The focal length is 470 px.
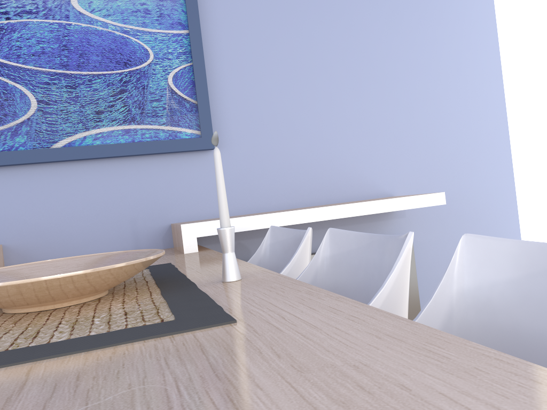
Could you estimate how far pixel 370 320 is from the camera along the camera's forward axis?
24.4 inches

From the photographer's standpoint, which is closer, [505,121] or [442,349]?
[442,349]

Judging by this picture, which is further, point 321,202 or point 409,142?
point 409,142

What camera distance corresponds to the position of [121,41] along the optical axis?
229 cm

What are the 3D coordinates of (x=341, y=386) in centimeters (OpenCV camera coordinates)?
(6, 16, 42)

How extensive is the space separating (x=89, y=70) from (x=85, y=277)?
5.39 ft

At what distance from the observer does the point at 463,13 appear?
2963mm

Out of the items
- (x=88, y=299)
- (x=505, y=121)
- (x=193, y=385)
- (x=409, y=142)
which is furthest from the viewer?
(x=505, y=121)

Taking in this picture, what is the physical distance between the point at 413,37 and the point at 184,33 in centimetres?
139

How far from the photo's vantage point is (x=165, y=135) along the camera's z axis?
2.34 meters

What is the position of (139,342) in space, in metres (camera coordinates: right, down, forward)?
(-0.18, 0.19, 0.64)

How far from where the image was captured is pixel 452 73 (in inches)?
115

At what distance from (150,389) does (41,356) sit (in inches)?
9.5

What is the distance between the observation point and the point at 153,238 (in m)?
2.37

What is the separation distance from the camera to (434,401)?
1.21ft

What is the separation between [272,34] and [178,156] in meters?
0.85

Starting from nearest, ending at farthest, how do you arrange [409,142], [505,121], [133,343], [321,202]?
1. [133,343]
2. [321,202]
3. [409,142]
4. [505,121]

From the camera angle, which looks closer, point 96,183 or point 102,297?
point 102,297

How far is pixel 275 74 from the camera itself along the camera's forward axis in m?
2.59

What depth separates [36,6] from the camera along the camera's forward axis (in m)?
2.18

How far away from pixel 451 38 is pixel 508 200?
3.56 feet

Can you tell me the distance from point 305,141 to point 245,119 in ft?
1.17

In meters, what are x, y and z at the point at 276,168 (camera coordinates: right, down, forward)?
(0.02, -0.20, 2.57)
